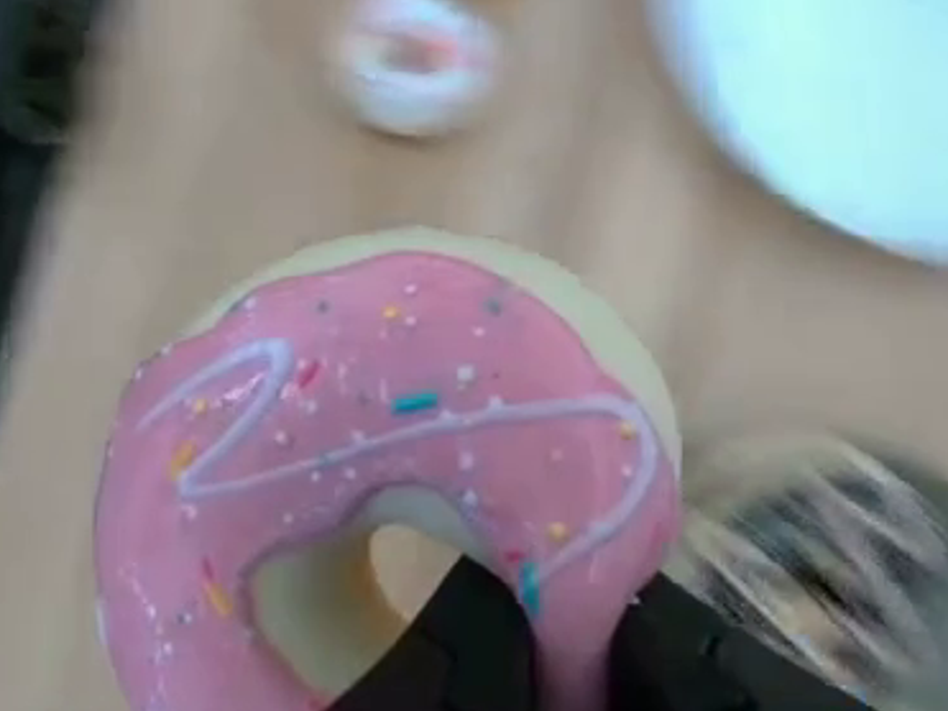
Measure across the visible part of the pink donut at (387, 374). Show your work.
Physical size ≈ 6.3 cm
Edge pixels: (109, 452), (676, 529)
Size in pixels = √((676 − 109)² + (529 − 452)²) = 572 px
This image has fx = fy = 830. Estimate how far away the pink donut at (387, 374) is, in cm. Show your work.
Distance = focal length × physical size / size in pixels = 830 × 6.3 / 572 = 9.1 cm
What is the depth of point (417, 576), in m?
0.275
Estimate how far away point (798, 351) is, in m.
0.279
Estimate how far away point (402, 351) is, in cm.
8.5
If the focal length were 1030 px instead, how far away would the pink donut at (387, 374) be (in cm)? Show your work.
Distance = focal length × physical size / size in pixels = 1030 × 6.3 / 572 = 11.3 cm
